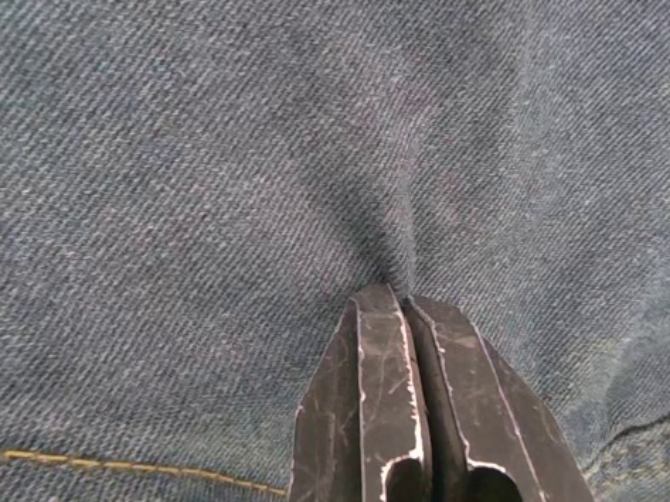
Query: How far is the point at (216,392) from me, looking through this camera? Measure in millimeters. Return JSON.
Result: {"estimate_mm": 96}
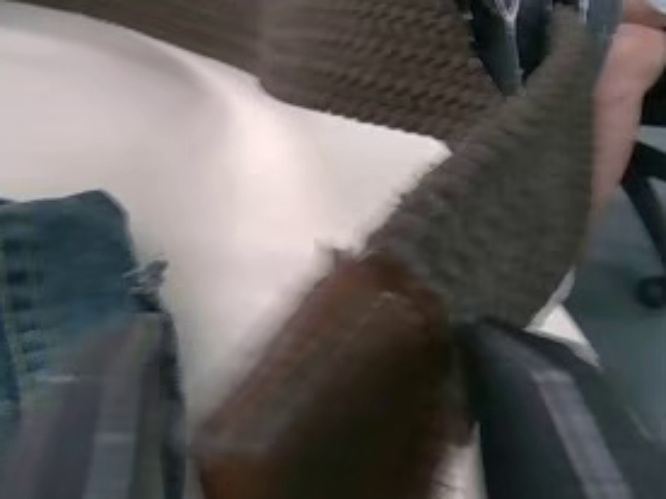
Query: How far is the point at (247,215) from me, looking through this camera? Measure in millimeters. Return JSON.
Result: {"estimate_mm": 294}
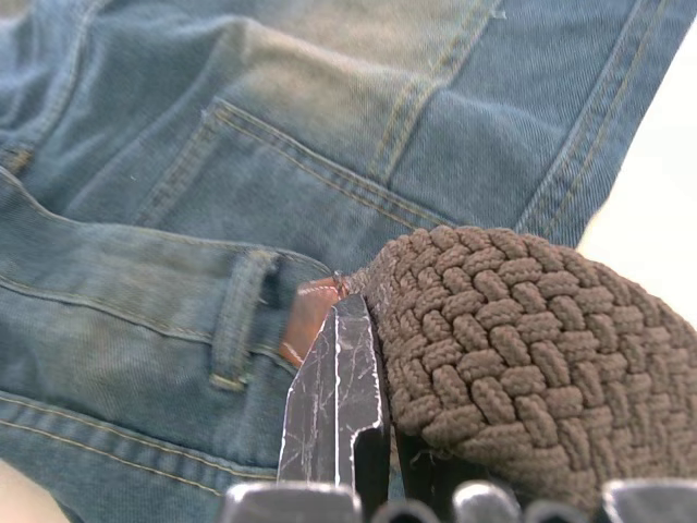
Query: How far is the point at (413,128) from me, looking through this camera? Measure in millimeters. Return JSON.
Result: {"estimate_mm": 172}
